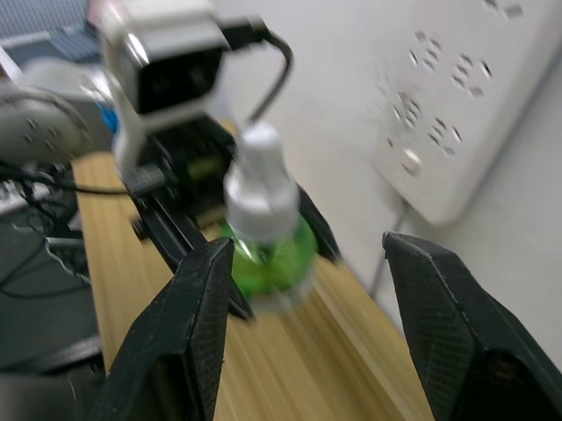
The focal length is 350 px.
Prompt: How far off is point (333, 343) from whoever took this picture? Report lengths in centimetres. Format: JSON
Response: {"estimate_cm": 38.2}

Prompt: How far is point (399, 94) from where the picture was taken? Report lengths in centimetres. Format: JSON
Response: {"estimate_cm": 27.1}

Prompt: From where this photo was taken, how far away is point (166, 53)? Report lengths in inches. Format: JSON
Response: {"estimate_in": 5.2}

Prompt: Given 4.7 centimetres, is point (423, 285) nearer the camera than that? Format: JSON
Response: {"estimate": false}

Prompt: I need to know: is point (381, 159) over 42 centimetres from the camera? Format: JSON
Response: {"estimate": false}

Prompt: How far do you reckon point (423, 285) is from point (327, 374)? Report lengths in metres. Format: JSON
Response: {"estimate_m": 0.319}

